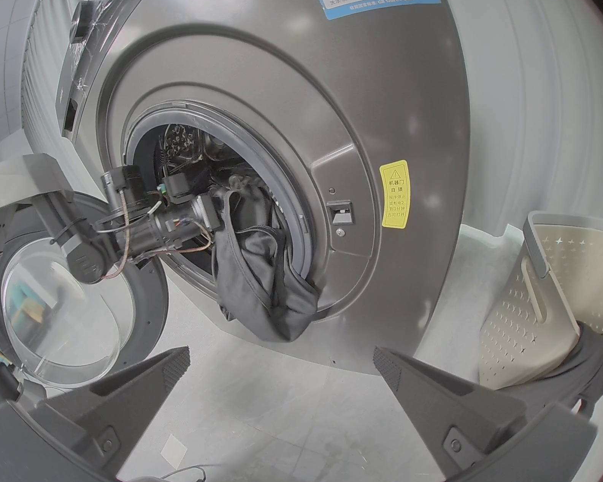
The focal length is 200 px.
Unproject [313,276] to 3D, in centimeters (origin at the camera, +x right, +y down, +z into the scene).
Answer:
(1.6, 4.4, 24.5)

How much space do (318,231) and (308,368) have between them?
1.524 ft

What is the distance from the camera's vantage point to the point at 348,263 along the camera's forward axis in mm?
208

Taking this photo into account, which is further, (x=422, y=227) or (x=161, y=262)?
(x=161, y=262)

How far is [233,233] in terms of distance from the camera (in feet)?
0.778

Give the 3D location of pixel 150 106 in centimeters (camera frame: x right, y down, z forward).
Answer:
(-15.5, -14.8, 15.0)

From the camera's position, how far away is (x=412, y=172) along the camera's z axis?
0.124 meters

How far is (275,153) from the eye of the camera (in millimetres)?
157

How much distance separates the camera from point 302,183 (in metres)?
0.169

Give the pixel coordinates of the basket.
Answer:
(521, 316)

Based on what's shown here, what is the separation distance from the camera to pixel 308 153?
14.8 cm

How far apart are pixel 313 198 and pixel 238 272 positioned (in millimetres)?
135

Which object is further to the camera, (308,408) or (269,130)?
(308,408)

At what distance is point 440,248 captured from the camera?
153mm

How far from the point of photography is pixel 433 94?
88mm

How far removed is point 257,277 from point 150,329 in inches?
13.80

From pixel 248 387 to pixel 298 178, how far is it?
0.588 meters

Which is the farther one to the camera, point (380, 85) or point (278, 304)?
point (278, 304)
